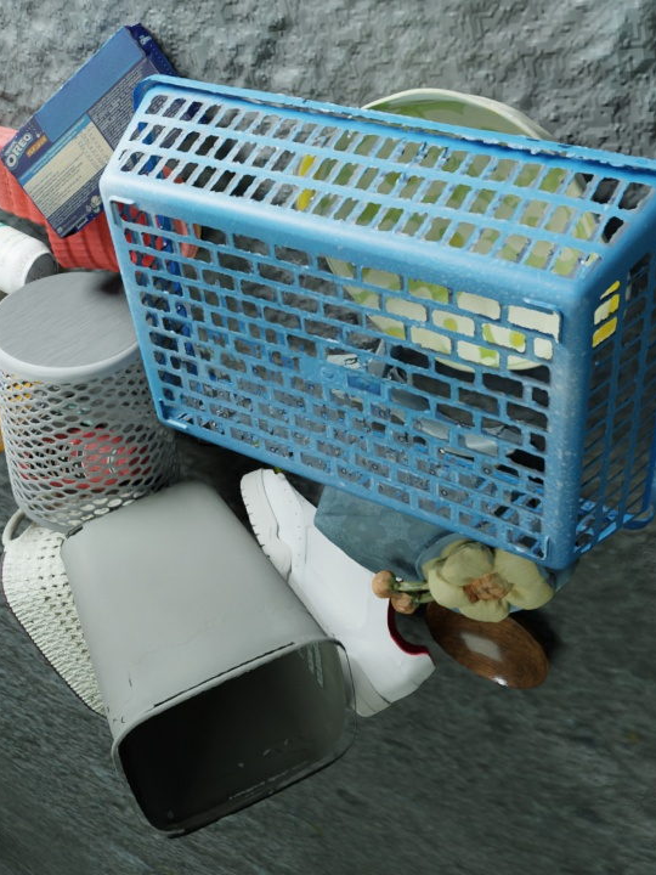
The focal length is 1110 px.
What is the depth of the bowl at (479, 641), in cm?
95.4
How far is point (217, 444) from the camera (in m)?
0.99
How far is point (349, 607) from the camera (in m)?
0.94
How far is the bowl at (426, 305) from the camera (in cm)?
67.6
